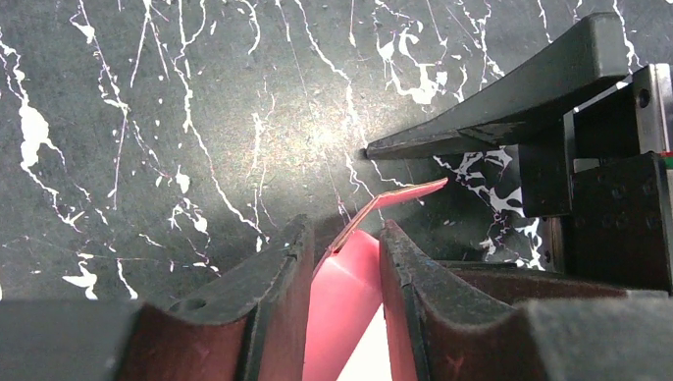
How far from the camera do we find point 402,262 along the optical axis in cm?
10.1

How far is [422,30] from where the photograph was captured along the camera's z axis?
22.8cm

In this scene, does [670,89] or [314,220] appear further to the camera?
[314,220]

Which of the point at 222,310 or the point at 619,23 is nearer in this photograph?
the point at 222,310

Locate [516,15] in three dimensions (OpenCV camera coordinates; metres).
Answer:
(0.105, -0.102, 0.239)

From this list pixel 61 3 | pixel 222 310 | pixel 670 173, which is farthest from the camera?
pixel 61 3

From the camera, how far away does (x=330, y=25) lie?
220 millimetres

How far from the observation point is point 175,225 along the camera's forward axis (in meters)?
0.206

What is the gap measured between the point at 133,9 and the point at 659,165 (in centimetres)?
22.3

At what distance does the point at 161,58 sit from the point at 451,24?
0.154 meters

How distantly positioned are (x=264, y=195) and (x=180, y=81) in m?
0.068

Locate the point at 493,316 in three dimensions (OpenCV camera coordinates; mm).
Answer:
(26, 21, 70)

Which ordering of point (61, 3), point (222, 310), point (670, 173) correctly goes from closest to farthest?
point (222, 310), point (670, 173), point (61, 3)

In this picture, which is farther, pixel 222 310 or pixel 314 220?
pixel 314 220

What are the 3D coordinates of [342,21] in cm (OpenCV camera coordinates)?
(0.4, -8.9, 22.1)

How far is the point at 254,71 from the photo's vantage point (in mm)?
213

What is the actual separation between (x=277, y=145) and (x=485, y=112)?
10.1cm

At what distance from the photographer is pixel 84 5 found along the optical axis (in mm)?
199

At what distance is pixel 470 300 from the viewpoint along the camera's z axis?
0.077 meters

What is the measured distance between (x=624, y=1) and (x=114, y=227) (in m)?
0.318

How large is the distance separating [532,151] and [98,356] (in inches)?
7.91

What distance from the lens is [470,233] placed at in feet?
0.763

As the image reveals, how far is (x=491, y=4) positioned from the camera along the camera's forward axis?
0.236 m
